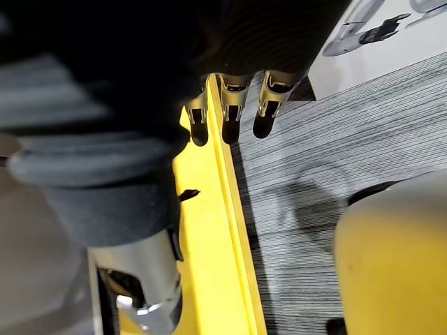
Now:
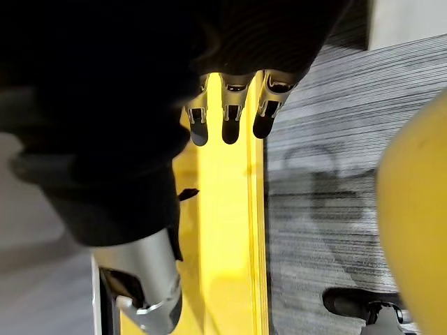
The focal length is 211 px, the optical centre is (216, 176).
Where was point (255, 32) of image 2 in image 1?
on the gripper
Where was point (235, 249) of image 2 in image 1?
[229, 298]
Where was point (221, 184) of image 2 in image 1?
[207, 236]
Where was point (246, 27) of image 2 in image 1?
on the gripper
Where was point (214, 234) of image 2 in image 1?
[206, 285]
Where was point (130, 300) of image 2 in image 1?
on the gripper
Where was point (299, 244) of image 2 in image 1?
[295, 280]
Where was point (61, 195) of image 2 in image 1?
on the gripper
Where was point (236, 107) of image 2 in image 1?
on the gripper
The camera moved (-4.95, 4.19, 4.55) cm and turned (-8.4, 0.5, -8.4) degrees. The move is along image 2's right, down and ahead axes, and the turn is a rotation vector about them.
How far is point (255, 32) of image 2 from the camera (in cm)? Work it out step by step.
Same point in image 1: it moves with the camera, so can't triangulate
Depth by eye ≈ 5.9 cm
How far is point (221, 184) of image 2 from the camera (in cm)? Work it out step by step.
Same point in image 1: (207, 236)
Lens distortion: small
Corrected for the turn = (207, 236) rotated by (8.4, -0.5, 8.4) degrees = (199, 202)
Disparity in x = 199 − 221 = -22 px
Pixels from centre = 199 − 216 = -17 px
Depth = (focal length × move right − pixels from centre × move ahead) ÷ disparity = (211 × (-4.95) − (-17) × 4.55) ÷ (-22) = (-1044.45 − (-77.35)) ÷ (-22) = -967.1 ÷ (-22) = 44.0 cm
